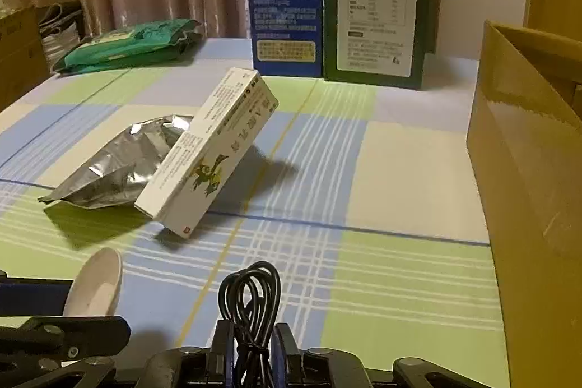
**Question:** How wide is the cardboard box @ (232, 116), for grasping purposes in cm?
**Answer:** 4.4 centimeters

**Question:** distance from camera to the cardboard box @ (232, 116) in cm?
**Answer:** 28.2 centimeters

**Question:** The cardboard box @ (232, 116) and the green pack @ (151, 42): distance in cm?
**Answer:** 36.6 centimeters

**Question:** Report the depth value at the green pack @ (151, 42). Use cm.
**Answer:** 56.0 centimeters

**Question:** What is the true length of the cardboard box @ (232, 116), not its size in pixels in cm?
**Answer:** 12.4 centimeters

